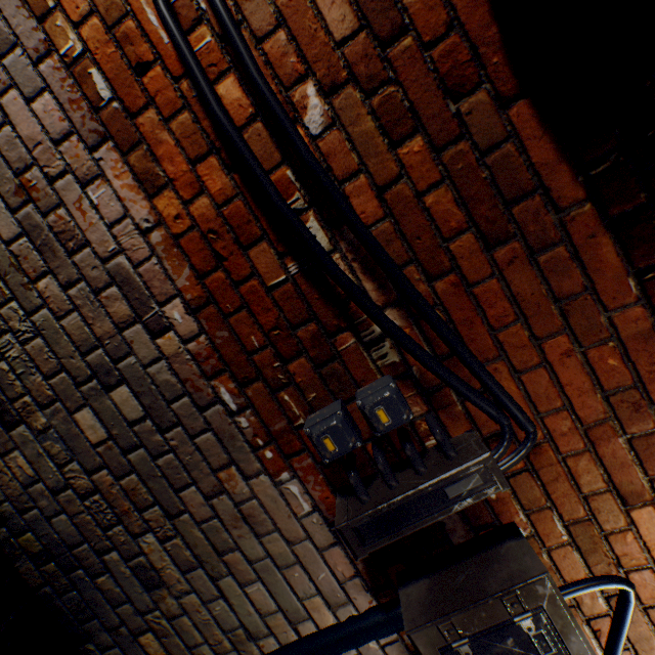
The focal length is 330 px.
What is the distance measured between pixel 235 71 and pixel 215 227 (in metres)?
0.47

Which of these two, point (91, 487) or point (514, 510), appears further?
point (91, 487)

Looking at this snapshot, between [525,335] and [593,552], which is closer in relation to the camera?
[525,335]

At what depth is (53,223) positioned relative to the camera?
1147mm

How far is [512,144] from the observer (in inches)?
34.6

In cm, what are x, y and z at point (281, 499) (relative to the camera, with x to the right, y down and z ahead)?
(-17, 65, 124)

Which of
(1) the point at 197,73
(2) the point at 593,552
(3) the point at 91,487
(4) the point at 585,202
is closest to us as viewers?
(4) the point at 585,202

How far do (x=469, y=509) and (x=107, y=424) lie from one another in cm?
138

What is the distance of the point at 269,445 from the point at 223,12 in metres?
1.34

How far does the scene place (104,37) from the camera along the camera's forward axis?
103cm

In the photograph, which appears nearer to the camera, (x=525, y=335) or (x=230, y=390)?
(x=525, y=335)

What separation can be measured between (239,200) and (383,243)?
485mm

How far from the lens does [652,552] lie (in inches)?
41.9

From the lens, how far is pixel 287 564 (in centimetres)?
129

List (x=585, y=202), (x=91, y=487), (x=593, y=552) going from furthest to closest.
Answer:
1. (x=91, y=487)
2. (x=593, y=552)
3. (x=585, y=202)

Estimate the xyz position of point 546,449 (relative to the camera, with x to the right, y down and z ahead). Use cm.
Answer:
(71, 40, 107)

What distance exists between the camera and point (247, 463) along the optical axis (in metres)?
1.23

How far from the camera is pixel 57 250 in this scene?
1.16 metres

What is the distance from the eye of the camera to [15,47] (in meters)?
1.06

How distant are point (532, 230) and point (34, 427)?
188cm

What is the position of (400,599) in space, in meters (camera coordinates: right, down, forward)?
(0.25, 0.92, 1.10)

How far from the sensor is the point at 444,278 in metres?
1.01

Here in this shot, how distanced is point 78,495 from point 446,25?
2017mm
